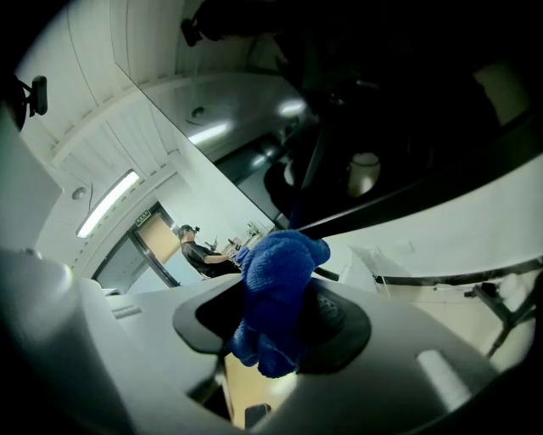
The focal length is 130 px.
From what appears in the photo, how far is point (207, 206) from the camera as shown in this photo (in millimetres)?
2223

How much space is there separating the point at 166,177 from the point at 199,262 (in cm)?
180.7

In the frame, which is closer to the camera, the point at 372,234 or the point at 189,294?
the point at 189,294

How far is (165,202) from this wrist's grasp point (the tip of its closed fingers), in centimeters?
267.7

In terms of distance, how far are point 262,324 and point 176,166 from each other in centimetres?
265.0

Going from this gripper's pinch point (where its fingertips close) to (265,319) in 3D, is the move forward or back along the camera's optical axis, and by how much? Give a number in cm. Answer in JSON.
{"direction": "back", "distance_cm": 3.8}

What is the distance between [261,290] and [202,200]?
2521 mm

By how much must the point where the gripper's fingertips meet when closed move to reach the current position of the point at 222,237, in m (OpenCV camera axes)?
(-0.910, 0.369, 2.122)

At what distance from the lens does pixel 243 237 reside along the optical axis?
6.975ft

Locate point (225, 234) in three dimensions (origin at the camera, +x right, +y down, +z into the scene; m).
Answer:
(-0.875, 0.378, 2.252)

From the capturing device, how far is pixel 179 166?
1.90 m

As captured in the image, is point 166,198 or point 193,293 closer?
point 193,293

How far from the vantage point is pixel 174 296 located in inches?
2.37

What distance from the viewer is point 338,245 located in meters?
0.81

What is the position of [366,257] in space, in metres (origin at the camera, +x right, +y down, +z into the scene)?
(0.597, 0.275, 0.701)

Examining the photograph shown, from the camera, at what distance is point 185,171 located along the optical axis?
6.349 ft

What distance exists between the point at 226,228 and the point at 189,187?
107.1 cm

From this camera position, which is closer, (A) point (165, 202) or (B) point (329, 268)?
(B) point (329, 268)

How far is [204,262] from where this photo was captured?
1.26 metres

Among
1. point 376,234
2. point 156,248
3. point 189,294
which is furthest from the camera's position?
point 156,248

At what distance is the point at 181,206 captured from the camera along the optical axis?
204.5 centimetres

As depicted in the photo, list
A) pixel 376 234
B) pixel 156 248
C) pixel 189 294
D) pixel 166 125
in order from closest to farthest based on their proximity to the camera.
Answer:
1. pixel 189 294
2. pixel 376 234
3. pixel 166 125
4. pixel 156 248

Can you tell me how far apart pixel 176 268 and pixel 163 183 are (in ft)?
5.29

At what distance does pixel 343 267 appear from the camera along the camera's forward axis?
630mm

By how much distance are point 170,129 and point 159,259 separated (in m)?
2.26

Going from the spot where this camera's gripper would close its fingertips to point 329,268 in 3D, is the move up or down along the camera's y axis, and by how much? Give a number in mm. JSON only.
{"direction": "down", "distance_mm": 270}

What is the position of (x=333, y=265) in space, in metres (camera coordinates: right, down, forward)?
(0.360, 0.305, 0.694)
